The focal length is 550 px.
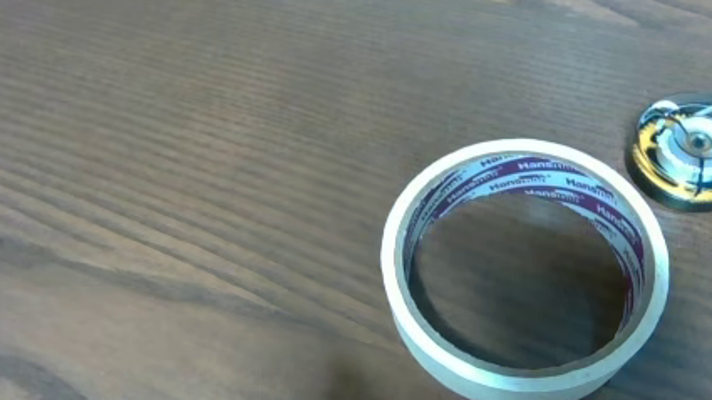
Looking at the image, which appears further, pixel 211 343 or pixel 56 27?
pixel 56 27

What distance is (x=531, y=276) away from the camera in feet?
0.62

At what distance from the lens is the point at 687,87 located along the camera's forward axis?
0.22 meters

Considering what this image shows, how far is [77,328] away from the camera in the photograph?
0.21m

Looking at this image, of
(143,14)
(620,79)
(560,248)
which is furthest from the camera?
(143,14)

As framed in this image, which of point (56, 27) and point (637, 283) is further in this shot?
point (56, 27)

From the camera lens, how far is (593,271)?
0.610 ft

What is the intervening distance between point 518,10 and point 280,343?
191 mm

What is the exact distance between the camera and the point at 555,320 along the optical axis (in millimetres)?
179

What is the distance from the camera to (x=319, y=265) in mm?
206

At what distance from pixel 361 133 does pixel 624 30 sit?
0.429 ft

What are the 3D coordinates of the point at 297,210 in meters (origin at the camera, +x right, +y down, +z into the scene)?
(-0.023, 0.004, 0.221)

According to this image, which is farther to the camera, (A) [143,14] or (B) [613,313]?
(A) [143,14]

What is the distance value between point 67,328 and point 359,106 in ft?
0.48

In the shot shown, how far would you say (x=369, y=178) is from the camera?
0.734 feet

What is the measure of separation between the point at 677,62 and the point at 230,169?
0.656ft

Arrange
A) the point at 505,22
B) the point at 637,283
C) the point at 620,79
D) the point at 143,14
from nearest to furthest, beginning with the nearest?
1. the point at 637,283
2. the point at 620,79
3. the point at 505,22
4. the point at 143,14

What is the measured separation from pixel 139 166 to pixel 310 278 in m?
0.10

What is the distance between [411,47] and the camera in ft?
0.86

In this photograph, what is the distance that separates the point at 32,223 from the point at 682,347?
256mm

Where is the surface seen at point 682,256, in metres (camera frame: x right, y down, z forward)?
(0.117, 0.020, 0.184)

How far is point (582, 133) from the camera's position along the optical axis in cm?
22.0

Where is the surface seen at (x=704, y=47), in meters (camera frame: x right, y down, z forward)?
(0.155, -0.068, 0.234)
